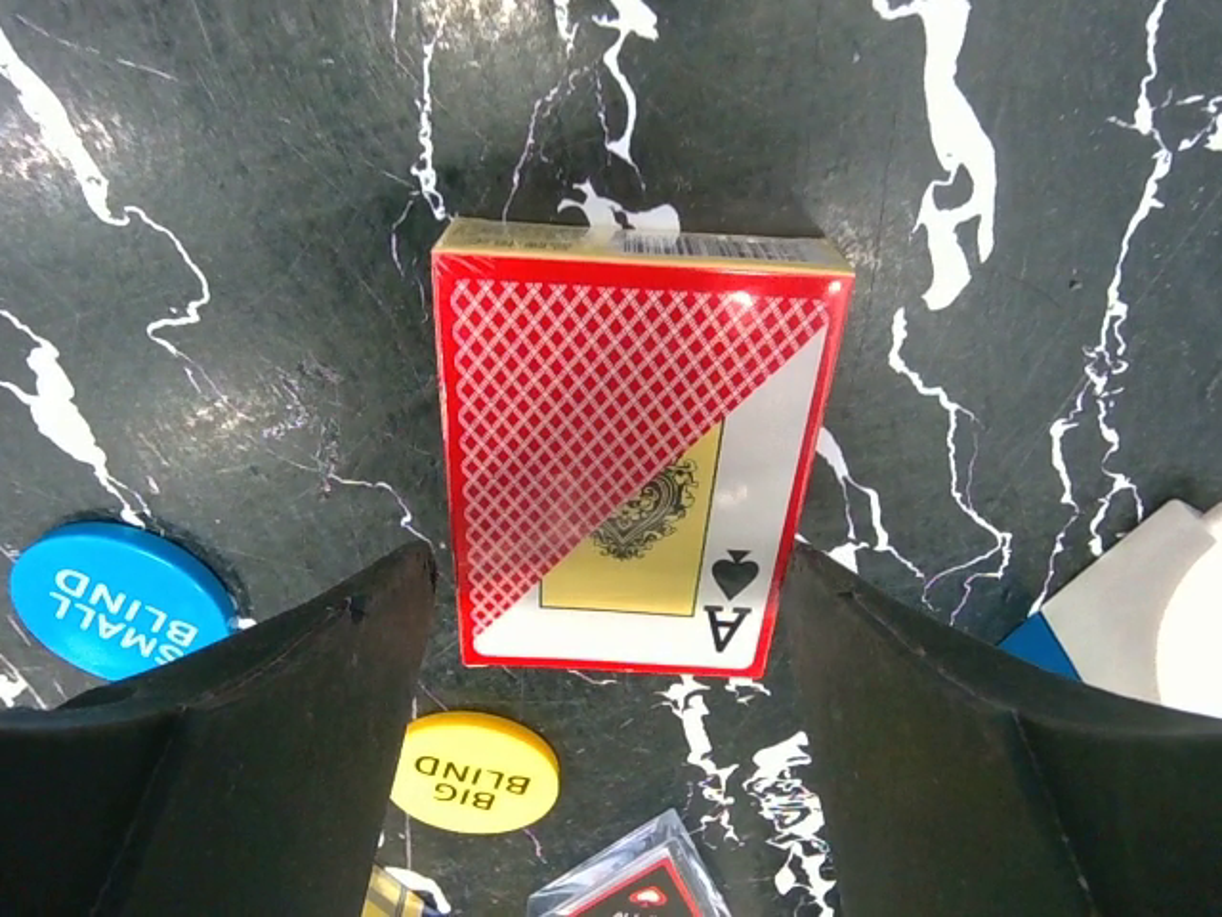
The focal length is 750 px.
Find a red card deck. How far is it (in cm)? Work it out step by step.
Pixel: (638, 377)
Endpoints: (444, 441), (811, 457)
Size in the image = sqrt((811 - 444)**2 + (457 - 441)**2) = 367 px
Real size ~ 6.3 cm
Depth = focal length * real size / size in the image = 750 * 6.3 / 367 = 12.9 cm
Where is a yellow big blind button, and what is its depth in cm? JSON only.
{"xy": [478, 774], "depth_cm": 20.9}
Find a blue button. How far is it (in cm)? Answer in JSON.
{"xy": [111, 597], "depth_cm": 17.3}
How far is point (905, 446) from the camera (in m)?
0.154
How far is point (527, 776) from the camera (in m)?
0.208
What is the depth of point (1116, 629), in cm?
15.8
